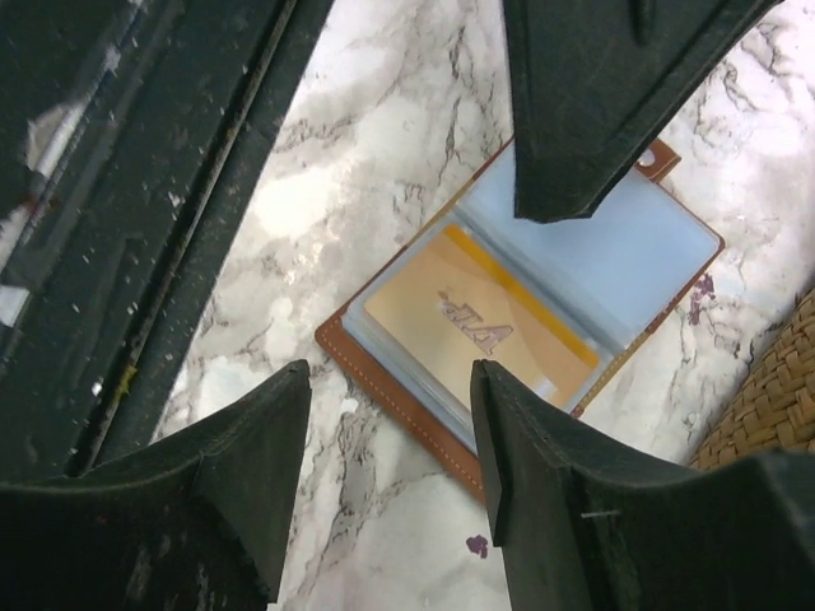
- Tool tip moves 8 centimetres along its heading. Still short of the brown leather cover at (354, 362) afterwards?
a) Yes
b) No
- b)
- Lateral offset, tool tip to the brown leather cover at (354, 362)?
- 1.7 centimetres left
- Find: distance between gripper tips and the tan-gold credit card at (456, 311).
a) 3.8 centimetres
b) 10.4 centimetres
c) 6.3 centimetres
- c)
